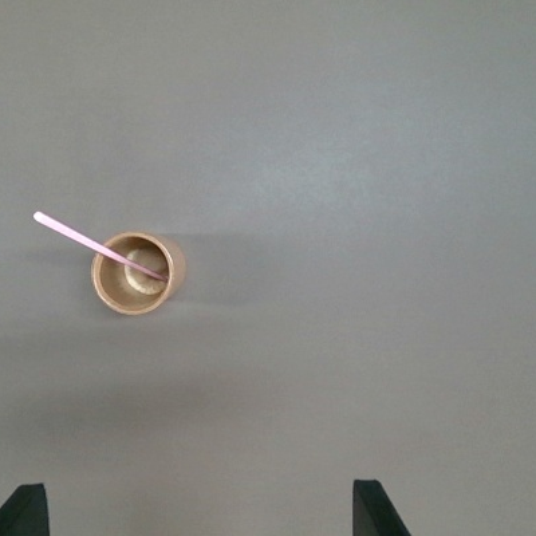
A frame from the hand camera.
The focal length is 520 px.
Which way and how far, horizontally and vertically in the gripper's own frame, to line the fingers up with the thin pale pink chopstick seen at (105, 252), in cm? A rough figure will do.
13 cm left; 7 cm up.
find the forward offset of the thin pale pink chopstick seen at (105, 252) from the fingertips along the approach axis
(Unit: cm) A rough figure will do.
41 cm.
